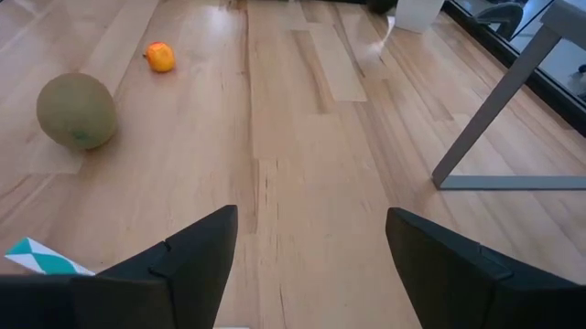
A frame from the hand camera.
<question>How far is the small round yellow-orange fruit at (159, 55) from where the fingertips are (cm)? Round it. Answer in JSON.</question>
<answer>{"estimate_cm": 30}</answer>
